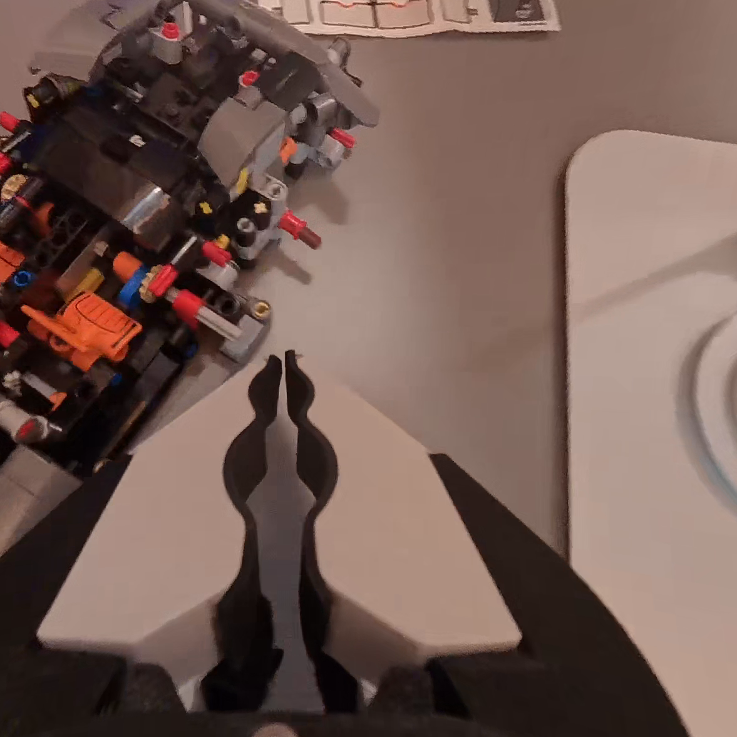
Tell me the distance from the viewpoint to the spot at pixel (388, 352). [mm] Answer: That's 188 mm.
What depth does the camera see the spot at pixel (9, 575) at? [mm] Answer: Approximately 61 mm.
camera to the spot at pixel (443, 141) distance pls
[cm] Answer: 22.2 cm, roughly.
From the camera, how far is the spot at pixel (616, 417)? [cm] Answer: Depth: 19.5 cm.
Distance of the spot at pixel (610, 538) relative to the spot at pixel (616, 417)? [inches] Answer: Roughly 1.7 in.
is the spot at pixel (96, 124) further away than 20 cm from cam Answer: no
